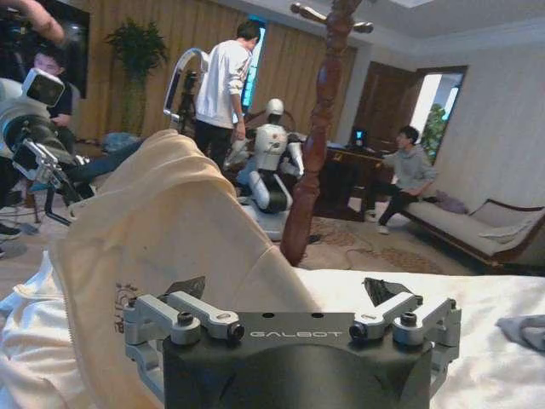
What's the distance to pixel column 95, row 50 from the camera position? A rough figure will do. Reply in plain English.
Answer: Pixel column 95, row 50 lies at roughly 4.2 m from the camera.
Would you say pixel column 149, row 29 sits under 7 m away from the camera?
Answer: Yes.
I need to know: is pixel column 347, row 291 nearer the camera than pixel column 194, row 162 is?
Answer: No.
